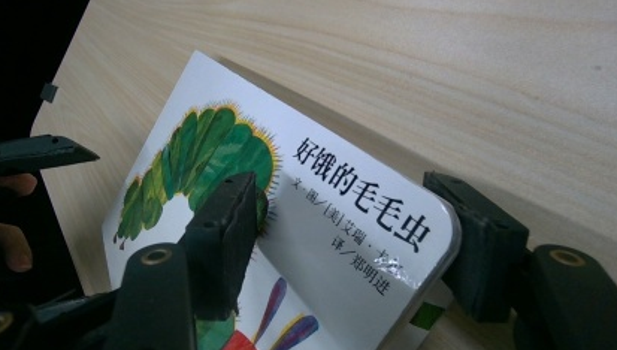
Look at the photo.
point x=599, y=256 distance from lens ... 84 mm.
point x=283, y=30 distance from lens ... 174 mm.
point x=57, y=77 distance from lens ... 393 mm.
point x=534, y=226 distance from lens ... 94 mm.
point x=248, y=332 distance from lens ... 97 mm.
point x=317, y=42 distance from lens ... 158 mm.
